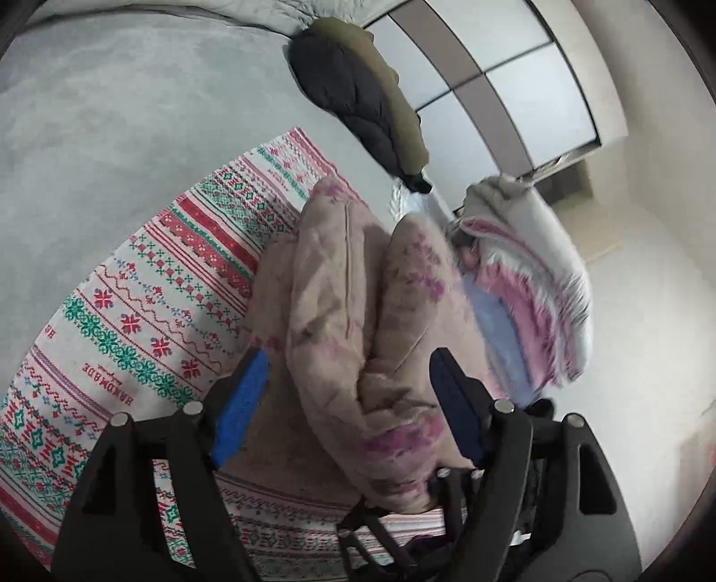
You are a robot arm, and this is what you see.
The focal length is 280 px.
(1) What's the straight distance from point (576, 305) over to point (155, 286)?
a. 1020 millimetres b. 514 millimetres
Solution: a. 1020 millimetres
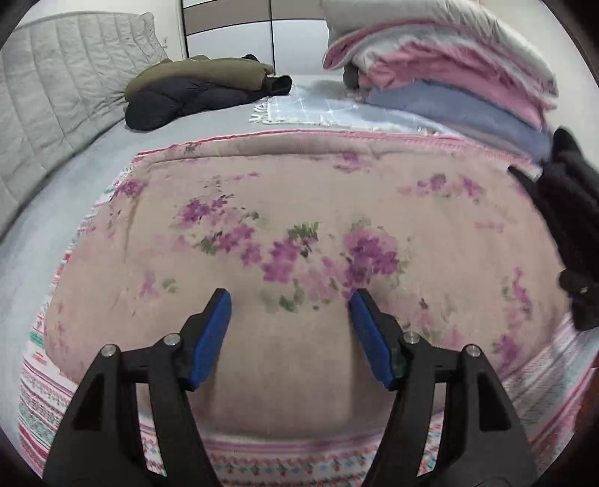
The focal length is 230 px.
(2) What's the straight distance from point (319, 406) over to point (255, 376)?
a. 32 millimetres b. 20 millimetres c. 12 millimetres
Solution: a. 32 millimetres
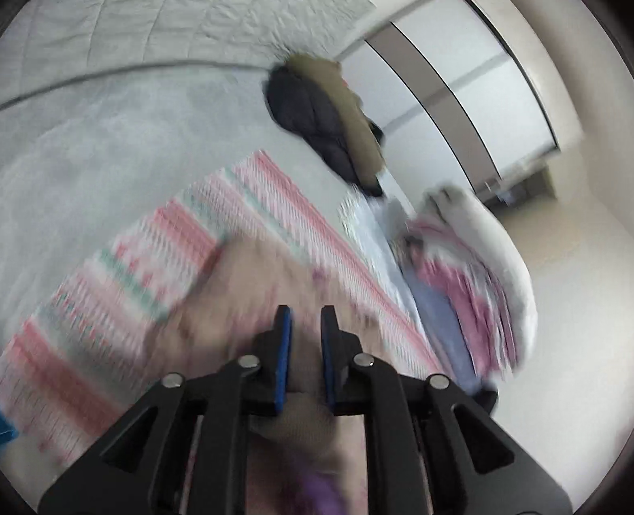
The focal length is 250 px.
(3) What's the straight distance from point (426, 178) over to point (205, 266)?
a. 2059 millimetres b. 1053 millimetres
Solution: a. 2059 millimetres
